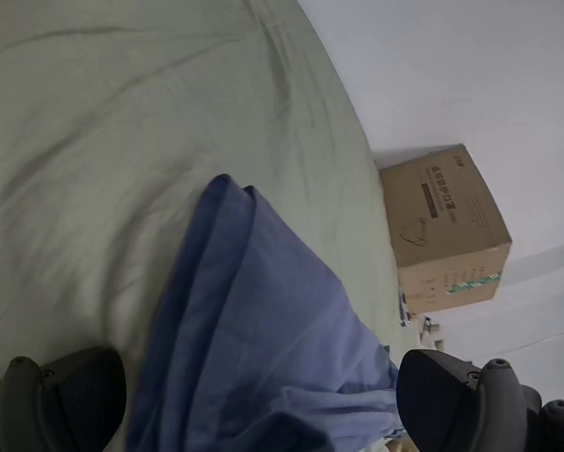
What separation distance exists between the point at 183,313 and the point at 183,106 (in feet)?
0.361

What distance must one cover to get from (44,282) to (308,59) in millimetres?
591

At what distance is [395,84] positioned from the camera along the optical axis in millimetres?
985

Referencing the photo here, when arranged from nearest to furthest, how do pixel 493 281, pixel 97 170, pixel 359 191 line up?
pixel 97 170 < pixel 359 191 < pixel 493 281

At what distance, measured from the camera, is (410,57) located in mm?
878

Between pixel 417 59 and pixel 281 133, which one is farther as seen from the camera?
pixel 417 59

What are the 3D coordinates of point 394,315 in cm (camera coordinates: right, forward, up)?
(34.5, 74.2, -27.0)

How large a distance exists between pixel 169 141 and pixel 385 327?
604 millimetres

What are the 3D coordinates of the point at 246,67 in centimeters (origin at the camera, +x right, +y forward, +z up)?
(-3.1, 22.2, 14.8)

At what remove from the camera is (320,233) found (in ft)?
0.931

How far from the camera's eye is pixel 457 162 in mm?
1110

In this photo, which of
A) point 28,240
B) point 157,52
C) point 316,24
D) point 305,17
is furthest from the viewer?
point 316,24

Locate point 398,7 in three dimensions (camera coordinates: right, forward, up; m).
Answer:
(0.453, 0.728, 0.813)

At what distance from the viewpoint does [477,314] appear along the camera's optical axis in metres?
2.506

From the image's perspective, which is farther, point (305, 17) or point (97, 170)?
point (305, 17)

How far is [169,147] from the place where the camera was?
120 mm

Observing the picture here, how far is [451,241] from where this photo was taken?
0.917 meters

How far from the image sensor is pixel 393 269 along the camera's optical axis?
2.906ft

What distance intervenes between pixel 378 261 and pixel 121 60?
2.066 ft

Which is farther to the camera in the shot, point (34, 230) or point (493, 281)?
point (493, 281)

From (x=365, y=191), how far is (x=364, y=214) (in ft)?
0.421

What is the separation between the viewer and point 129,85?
0.102 meters

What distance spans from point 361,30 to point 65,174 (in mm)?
1124
